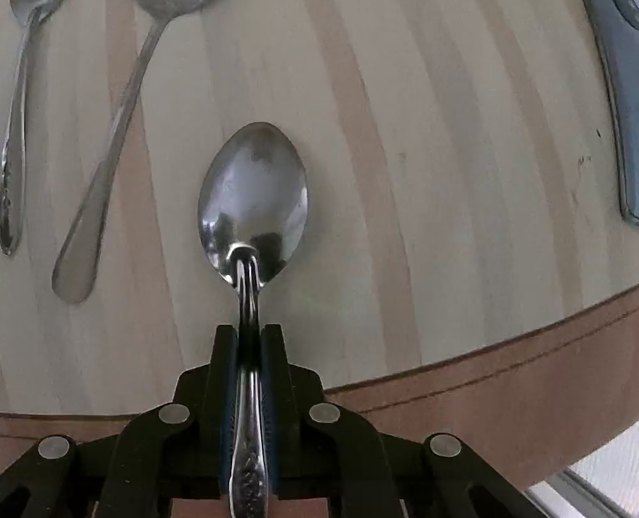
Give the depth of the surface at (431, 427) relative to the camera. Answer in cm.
~13.8 cm
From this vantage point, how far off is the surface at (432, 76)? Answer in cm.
~13.6 cm
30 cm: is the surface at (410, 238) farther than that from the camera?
No
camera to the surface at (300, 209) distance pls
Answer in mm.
~123 mm
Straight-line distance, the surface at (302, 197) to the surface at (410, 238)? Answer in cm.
~4.2 cm
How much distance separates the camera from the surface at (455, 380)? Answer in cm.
~13.9 cm
